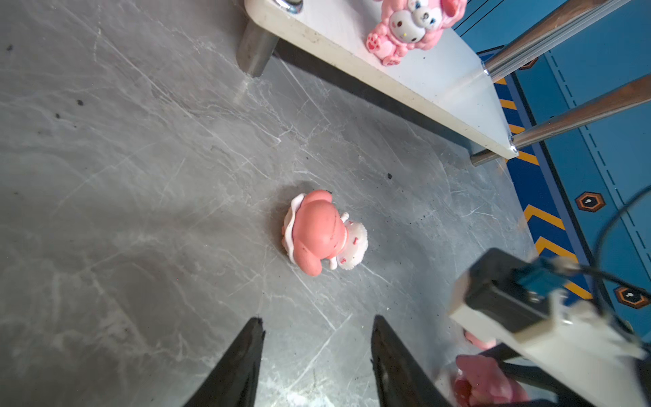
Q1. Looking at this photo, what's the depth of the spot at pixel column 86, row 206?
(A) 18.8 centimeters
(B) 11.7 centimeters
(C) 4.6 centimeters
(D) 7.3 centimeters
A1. B

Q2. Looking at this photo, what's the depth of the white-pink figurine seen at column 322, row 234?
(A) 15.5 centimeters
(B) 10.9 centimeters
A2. A

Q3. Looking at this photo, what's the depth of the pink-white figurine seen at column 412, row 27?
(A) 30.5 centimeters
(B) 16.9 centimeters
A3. B

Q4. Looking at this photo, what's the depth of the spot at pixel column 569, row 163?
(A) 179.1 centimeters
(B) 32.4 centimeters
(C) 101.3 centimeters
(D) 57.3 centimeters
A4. D

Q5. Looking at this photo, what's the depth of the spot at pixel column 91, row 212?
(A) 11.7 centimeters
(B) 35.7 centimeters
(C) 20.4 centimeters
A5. A

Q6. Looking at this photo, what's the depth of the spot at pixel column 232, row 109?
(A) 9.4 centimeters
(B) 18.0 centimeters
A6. B

